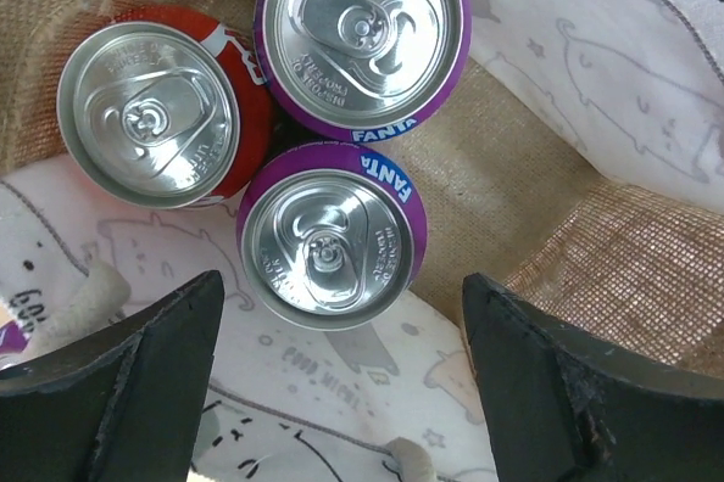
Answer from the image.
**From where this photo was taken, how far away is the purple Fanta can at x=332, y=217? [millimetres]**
roughly 145 mm

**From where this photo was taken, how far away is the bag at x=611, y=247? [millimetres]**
roughly 193 mm

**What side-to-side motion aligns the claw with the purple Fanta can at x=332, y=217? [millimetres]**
left: 4 mm

